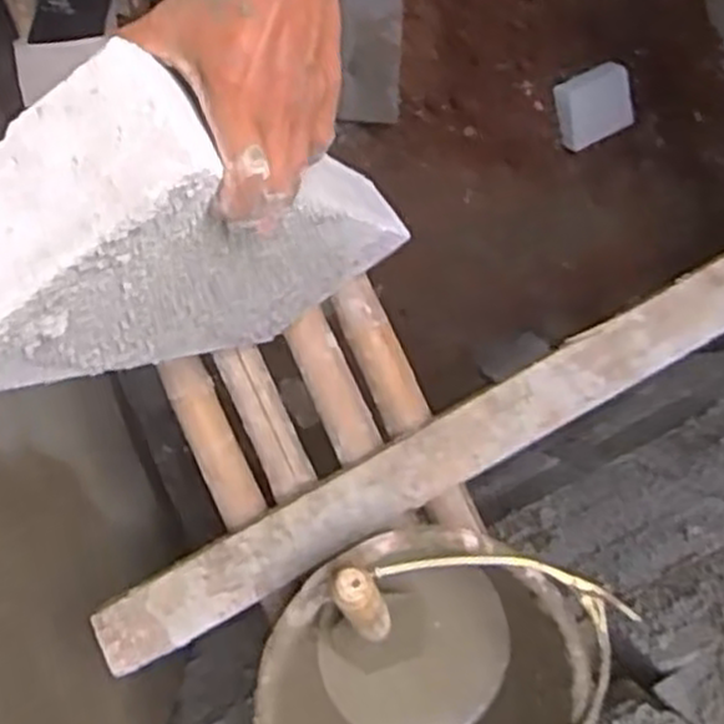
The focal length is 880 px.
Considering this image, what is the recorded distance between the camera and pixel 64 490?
1476mm

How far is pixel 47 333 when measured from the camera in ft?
1.397

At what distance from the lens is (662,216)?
258.4 centimetres

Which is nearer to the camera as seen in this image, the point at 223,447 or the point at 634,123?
the point at 223,447

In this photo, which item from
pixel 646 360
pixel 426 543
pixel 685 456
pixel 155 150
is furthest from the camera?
pixel 685 456

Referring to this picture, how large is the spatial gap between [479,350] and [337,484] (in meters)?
1.667

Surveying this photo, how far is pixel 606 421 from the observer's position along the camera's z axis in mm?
2060

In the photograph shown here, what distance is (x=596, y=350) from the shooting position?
0.947 meters

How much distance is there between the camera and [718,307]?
0.946 meters

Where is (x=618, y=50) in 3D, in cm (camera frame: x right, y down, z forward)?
(75.2, -92.3, 251.1)

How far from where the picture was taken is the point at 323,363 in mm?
978

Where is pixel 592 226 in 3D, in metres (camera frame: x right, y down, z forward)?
(0.666, -0.411, 2.576)

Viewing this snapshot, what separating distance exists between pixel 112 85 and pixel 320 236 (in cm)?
27.6

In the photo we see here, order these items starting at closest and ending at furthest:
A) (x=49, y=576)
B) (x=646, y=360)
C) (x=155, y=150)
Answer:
(x=155, y=150) < (x=646, y=360) < (x=49, y=576)

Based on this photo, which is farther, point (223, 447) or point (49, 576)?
point (49, 576)

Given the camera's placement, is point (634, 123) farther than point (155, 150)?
Yes

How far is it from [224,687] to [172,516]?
783 millimetres

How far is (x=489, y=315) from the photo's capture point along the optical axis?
2.565 metres

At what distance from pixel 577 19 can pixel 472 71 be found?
0.363m

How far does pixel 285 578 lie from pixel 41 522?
53.0cm

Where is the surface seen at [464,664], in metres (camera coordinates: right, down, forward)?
(0.100, 0.298, 0.978)

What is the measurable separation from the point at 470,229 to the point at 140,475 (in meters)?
1.168

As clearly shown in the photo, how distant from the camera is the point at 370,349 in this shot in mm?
991
